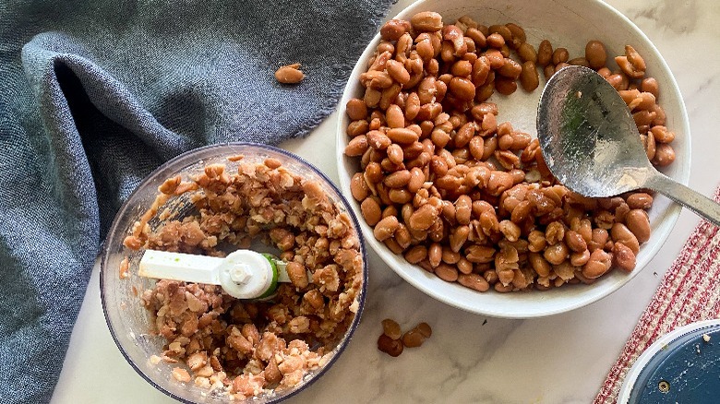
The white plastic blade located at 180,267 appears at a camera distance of 564 millimeters.
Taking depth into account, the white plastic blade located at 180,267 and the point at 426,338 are 143 millimeters apart.
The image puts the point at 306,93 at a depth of 636 millimeters.
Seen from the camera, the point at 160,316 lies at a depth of 592 millimeters.
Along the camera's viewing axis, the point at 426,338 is 614 millimeters out.
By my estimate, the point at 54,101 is 608 millimeters from the camera.
